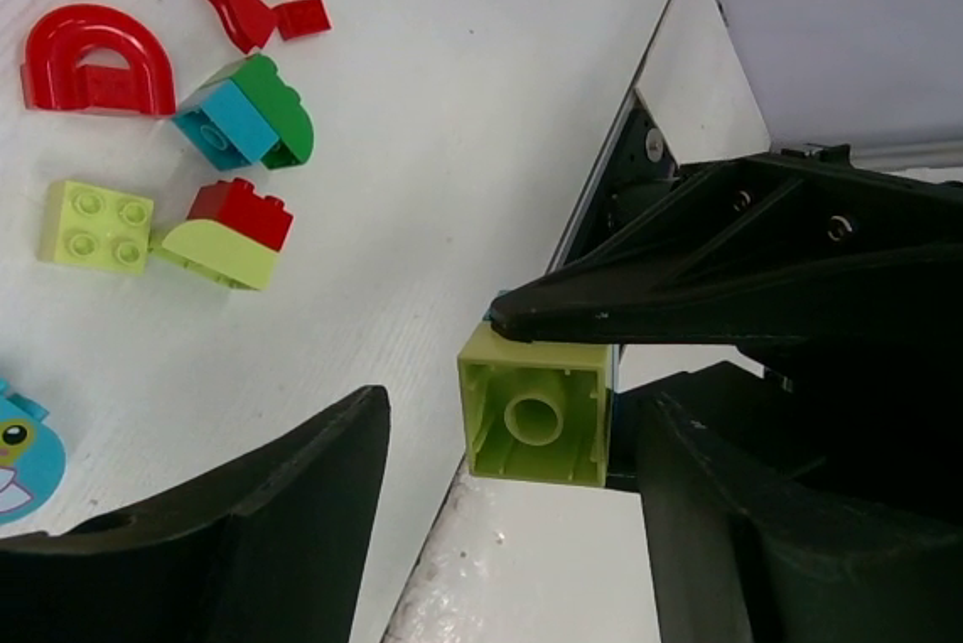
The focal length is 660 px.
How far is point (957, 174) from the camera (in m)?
0.707
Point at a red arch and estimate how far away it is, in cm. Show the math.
Pixel: (69, 31)
Edges: (97, 107), (103, 7)
Span in the image = √((103 − 97)² + (107 − 7)²) = 100 px
Actual span ≈ 3.9 cm
Distance = focal length × actual span / span in the image = 660 × 3.9 / 100 = 25.7 cm
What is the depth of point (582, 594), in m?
0.568
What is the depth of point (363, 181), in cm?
36.6
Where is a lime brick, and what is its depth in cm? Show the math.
Pixel: (95, 228)
Edges: (90, 266), (103, 188)
Span in the image = √((103 − 90)² + (266 − 188)²) = 79 px
Actual span ≈ 3.0 cm
Distance = focal length × actual span / span in the image = 660 × 3.0 / 79 = 25.1 cm
